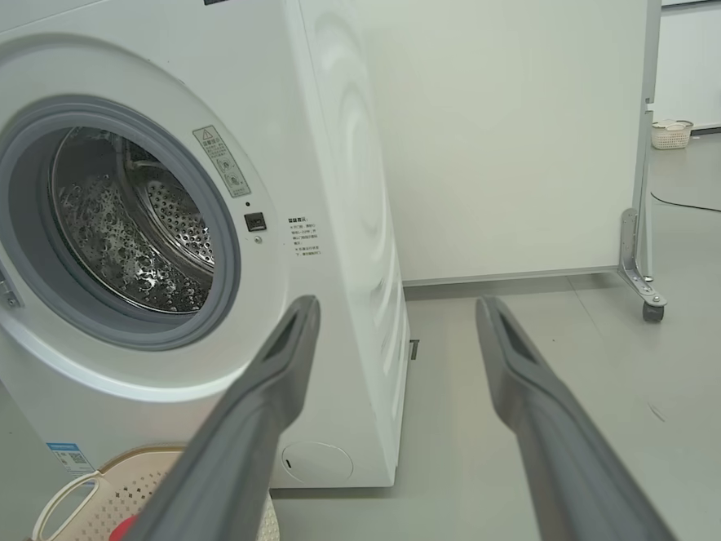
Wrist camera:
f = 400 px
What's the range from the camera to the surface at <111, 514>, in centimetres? 54.6 cm
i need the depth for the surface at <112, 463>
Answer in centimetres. 55.6 cm
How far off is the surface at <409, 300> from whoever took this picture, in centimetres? 110.0 cm
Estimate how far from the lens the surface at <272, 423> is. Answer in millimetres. 76 mm
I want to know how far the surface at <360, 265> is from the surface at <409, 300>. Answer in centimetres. 62.9 cm
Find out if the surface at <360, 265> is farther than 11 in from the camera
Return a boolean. true
